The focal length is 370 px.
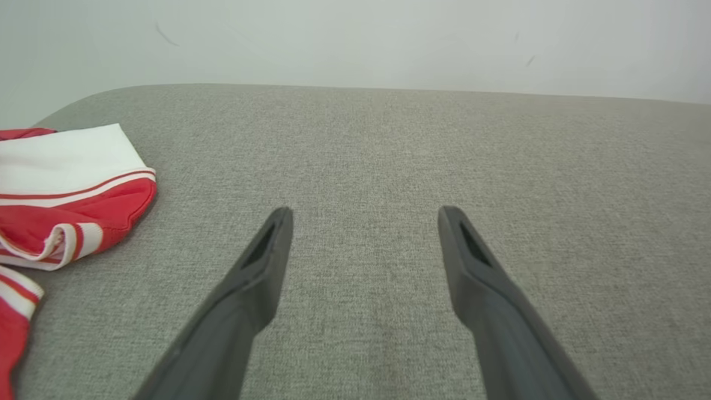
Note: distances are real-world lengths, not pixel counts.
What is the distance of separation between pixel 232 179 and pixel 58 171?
4.39 inches

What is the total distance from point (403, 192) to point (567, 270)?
0.10 metres

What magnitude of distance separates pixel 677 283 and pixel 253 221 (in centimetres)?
24.1

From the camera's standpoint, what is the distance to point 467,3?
52.8 centimetres

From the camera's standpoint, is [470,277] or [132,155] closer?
[470,277]

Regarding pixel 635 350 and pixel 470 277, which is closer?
pixel 470 277

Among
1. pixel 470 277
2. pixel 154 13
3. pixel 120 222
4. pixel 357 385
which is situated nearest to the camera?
pixel 470 277

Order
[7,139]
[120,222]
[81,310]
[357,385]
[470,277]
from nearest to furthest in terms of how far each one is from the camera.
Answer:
[470,277], [357,385], [81,310], [120,222], [7,139]

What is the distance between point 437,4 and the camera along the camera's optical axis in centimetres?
53.1

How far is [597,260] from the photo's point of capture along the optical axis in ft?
0.65

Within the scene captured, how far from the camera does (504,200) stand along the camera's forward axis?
0.770ft

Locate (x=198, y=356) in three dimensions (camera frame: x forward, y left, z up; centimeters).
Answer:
(6.4, 2.8, -2.8)

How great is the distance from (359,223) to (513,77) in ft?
1.64

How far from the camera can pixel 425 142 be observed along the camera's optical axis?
29.1 centimetres

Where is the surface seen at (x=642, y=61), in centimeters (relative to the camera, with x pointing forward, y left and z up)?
(56.4, -46.3, 22.5)

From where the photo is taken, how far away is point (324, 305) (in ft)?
0.57

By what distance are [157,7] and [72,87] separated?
0.699ft

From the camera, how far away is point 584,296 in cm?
18.0

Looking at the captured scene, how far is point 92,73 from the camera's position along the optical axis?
584 mm

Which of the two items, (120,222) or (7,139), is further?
(7,139)

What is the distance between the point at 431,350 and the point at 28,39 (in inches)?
29.19

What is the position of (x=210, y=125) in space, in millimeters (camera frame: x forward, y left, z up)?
(315, 125, 64)

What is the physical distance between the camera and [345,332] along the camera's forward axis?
16.5cm
